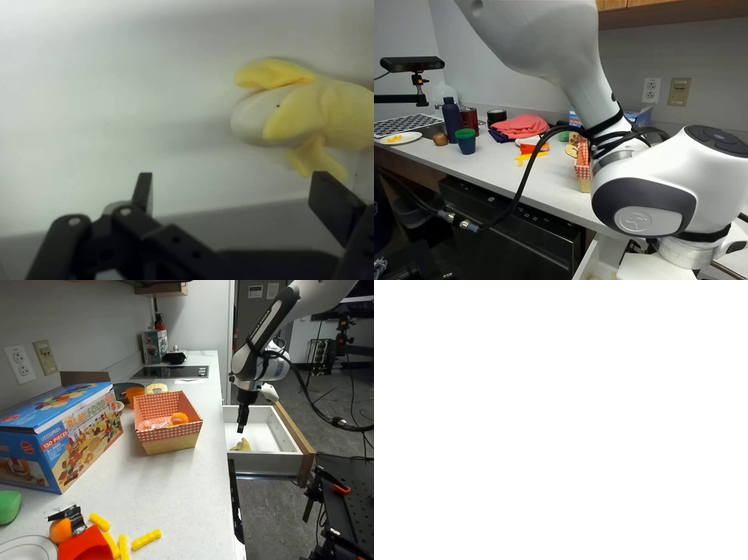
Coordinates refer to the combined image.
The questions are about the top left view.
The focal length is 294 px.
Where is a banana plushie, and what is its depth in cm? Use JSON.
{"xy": [316, 114], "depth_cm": 19.6}
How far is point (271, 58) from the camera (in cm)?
23.4
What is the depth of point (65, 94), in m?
0.236
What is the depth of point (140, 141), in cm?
25.9
